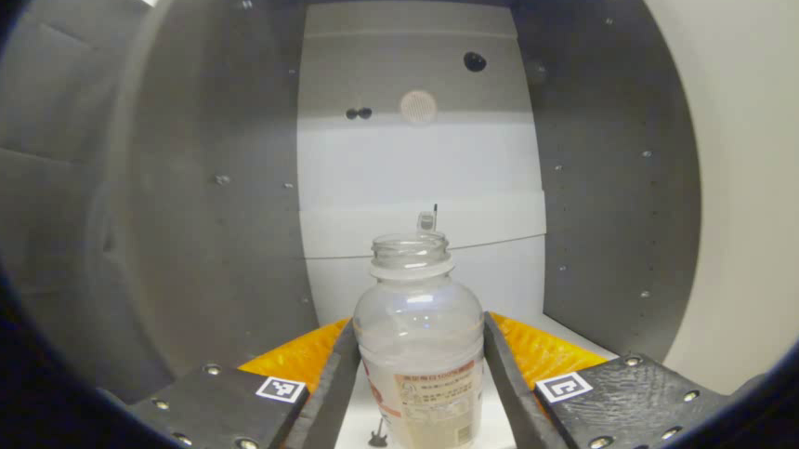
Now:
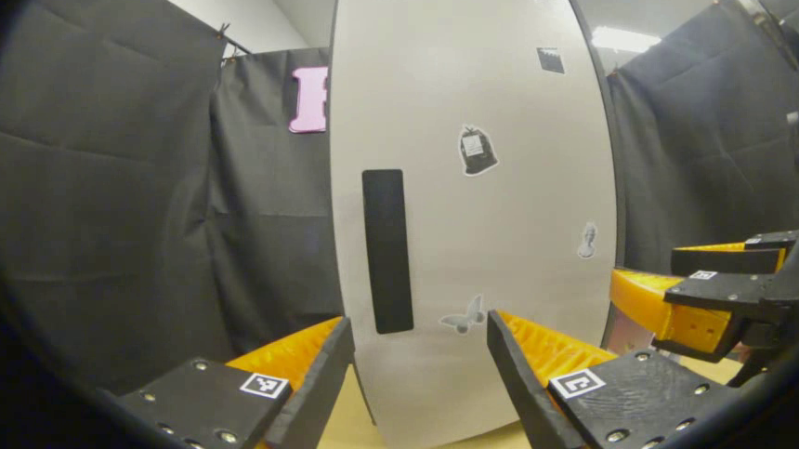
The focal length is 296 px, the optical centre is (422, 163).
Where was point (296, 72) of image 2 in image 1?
hidden
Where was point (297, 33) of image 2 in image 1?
hidden
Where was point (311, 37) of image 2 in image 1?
hidden
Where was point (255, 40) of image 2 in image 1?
hidden
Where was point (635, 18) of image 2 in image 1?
hidden
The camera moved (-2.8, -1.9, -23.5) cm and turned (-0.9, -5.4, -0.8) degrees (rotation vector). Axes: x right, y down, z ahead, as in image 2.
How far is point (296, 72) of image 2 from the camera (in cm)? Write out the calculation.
In image 1: hidden, so can't triangulate
Depth by eye ~ 101.2 cm
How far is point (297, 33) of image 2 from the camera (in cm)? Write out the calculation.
In image 1: hidden, so can't triangulate
Depth by eye ~ 227.9 cm
